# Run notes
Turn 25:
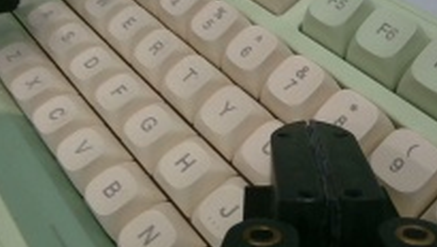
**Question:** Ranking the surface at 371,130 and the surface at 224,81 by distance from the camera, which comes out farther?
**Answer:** the surface at 224,81

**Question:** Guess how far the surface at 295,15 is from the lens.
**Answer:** 15.1 centimeters

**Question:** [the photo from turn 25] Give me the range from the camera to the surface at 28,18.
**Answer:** 18.8 centimeters

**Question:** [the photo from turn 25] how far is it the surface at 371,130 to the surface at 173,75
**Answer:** 6.5 centimeters

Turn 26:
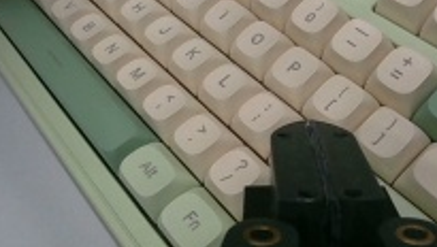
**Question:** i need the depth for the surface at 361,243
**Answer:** 7.3 centimeters

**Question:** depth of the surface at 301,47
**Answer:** 15.7 centimeters

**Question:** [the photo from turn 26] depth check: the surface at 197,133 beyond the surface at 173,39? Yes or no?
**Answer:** no

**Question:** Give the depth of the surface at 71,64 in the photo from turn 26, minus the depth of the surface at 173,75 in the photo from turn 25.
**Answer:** 3.6 centimeters

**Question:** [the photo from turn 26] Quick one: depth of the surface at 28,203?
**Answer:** 18.8 centimeters

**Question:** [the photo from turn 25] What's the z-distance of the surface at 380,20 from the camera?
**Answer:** 12.7 centimeters

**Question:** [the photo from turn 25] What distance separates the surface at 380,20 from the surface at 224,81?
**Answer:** 4.8 centimeters

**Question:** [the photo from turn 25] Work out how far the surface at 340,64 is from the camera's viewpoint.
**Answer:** 13.3 centimeters

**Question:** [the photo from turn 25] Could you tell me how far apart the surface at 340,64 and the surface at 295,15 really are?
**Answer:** 2.8 centimeters

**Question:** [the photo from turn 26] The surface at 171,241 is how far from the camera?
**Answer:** 13.4 centimeters

